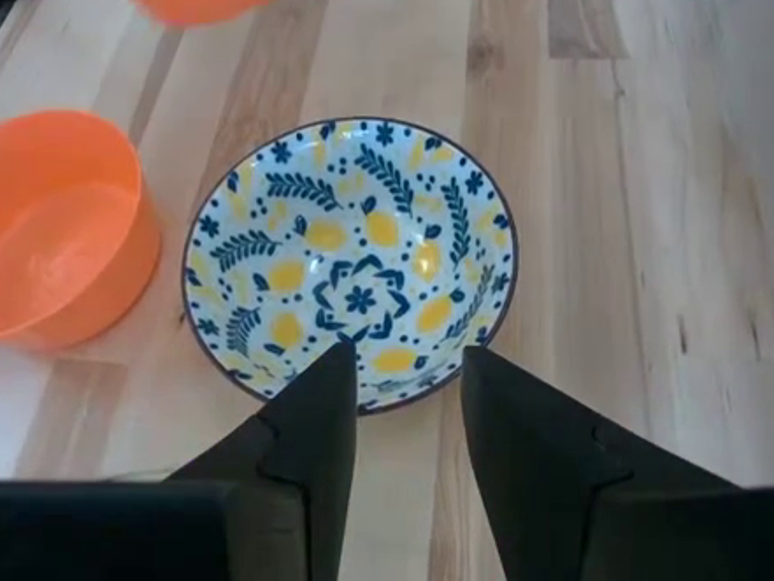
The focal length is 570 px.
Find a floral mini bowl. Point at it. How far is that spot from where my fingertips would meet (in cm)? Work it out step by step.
Where the fingertips would meet: at (412, 367), depth: about 10.9 cm
Floral mini bowl: at (353, 257), depth: about 25.3 cm
Forward = object depth - fingertip depth = 25.3 - 10.9 = 14.4 cm
Right of the fingertips: about -1.2 cm
Down from the fingertips: about -2.5 cm
Straight-line distance = sqrt(forward^2 + right^2 + down^2) = sqrt(14.4^2 + (-1.2)^2 + (-2.5)^2) = 14.7 cm
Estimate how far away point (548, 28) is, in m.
0.316
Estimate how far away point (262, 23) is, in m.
0.353
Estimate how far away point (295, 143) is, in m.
0.233
